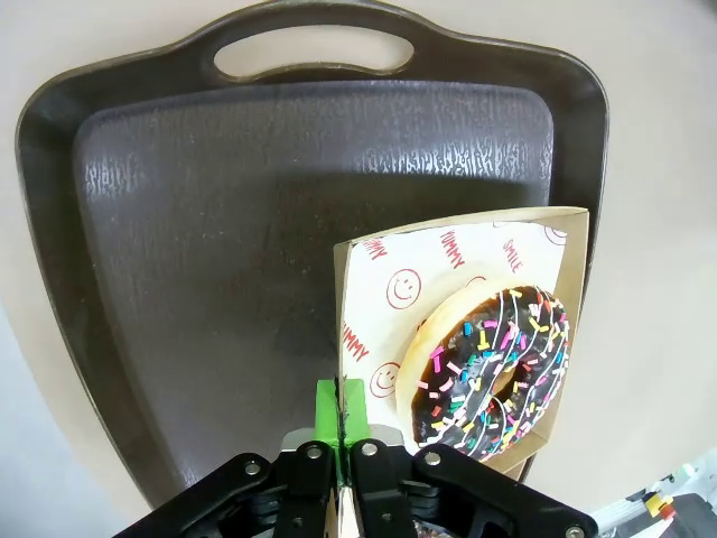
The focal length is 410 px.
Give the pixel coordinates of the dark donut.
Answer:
(493, 370)

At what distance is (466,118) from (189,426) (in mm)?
245

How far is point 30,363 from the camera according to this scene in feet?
0.690

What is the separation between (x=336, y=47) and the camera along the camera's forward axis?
0.546 ft

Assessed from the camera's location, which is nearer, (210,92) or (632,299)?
(210,92)

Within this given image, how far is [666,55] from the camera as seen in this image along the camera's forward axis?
0.183 meters

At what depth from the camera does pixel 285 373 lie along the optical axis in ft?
0.755

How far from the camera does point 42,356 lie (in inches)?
8.24

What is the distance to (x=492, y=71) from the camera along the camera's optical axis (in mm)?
171

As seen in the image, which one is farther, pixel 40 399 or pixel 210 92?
pixel 40 399

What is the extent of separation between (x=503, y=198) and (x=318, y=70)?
4.60 inches

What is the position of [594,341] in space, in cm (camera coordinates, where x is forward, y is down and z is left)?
(26.6, 4.8, -18.3)

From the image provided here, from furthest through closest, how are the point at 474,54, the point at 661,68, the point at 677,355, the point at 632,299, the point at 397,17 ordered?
the point at 677,355 → the point at 632,299 → the point at 661,68 → the point at 474,54 → the point at 397,17

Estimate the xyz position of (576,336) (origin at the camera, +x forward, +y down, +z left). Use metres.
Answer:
(0.261, 0.043, -0.162)

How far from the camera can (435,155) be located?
19.3cm

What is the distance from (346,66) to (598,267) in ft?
0.668

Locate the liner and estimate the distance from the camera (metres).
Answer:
[387, 287], 0.146 metres

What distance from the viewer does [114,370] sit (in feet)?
0.690

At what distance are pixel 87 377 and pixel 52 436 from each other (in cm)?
11.4
